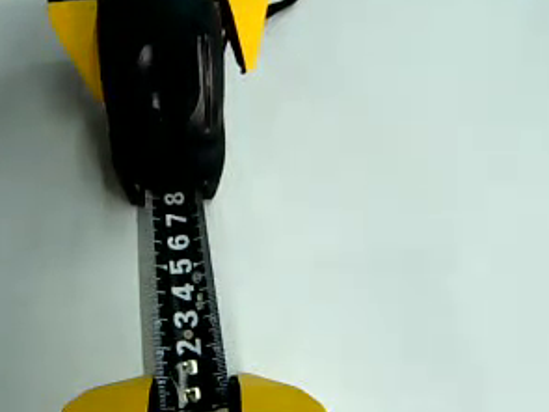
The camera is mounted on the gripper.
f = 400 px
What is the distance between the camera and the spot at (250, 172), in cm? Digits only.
18.3

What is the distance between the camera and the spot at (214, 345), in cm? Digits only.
12.3

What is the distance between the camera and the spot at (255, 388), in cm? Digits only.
10.0

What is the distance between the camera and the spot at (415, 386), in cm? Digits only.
14.0

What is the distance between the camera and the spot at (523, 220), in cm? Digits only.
19.3

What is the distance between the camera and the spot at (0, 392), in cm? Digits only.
11.0

